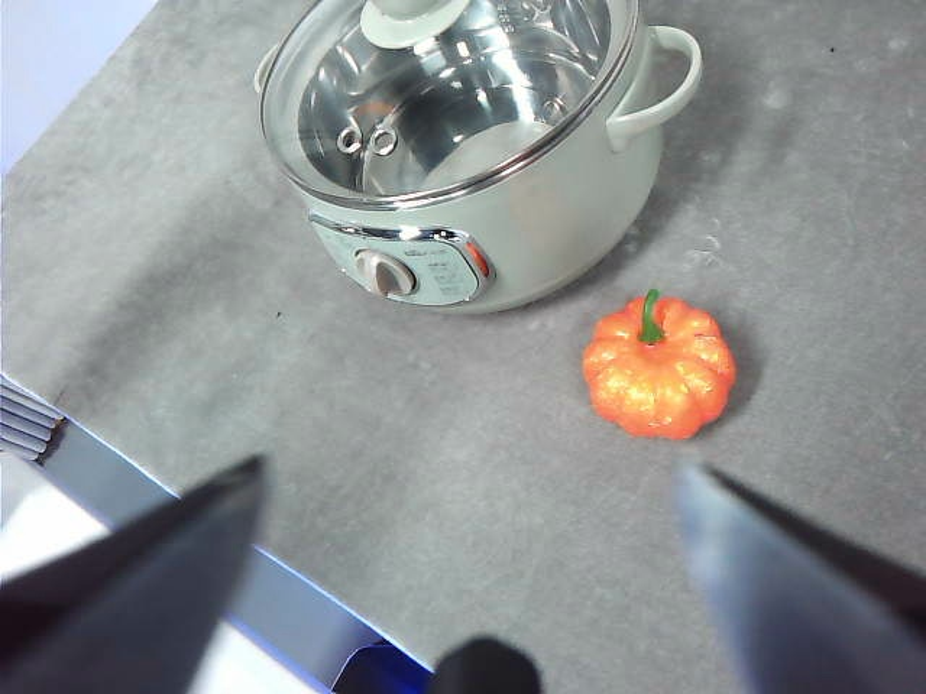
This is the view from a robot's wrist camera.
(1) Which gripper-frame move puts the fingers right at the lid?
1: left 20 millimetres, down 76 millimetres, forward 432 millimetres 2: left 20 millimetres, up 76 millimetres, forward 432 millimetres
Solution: 2
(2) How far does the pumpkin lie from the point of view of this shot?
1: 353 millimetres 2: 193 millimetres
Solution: 1
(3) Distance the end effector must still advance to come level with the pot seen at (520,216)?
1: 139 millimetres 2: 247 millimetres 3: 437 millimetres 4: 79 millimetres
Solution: 2
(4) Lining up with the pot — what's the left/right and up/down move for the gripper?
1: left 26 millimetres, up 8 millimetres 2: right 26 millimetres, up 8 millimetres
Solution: 2
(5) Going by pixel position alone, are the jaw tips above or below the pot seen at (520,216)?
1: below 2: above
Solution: 1
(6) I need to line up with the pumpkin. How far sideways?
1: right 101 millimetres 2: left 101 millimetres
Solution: 1
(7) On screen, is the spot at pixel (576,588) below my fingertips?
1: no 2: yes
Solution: 2
